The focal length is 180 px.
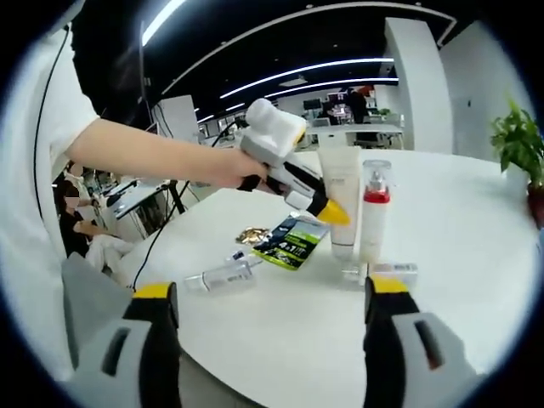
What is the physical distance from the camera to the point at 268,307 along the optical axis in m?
0.228

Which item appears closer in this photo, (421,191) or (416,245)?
(416,245)

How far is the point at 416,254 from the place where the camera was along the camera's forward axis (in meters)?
0.224

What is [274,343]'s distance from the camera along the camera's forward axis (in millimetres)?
171

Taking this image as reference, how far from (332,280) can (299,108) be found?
628.3 centimetres

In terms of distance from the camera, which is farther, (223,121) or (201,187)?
(223,121)

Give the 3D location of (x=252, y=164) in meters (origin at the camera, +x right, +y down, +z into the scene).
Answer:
(-0.023, -0.049, 0.224)

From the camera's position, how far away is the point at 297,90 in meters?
5.187

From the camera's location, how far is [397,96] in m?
3.702

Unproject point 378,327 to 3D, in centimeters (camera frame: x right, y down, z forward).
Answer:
(4.7, 5.4, 5.2)

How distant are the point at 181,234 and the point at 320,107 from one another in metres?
5.711

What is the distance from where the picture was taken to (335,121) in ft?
10.519

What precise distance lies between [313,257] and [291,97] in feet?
21.242

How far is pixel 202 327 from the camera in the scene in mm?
204

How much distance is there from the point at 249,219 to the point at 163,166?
1.016 feet

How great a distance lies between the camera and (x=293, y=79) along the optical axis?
4959 millimetres

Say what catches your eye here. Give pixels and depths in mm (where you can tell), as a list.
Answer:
- crumpled gold foil packet [252, 235]: 410 mm
- clear slim bottle [223, 276]
- green-and-black sachet [294, 240]: 355 mm

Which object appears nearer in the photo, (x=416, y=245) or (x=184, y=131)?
(x=416, y=245)
